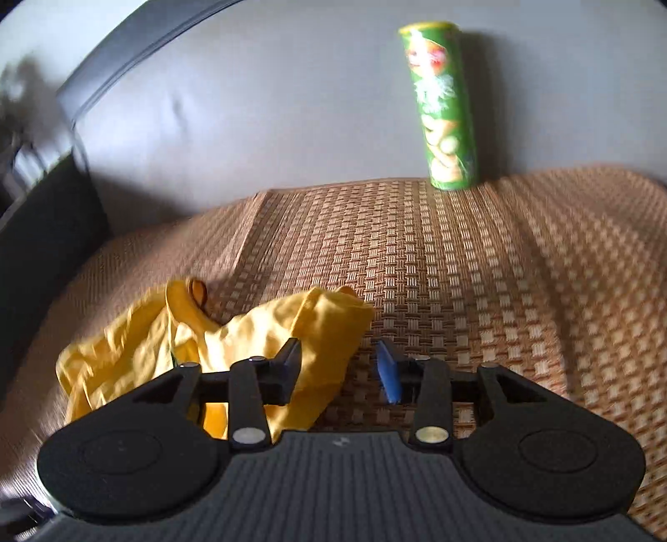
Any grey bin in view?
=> no
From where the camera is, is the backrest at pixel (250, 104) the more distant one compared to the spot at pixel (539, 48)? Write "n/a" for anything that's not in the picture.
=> yes
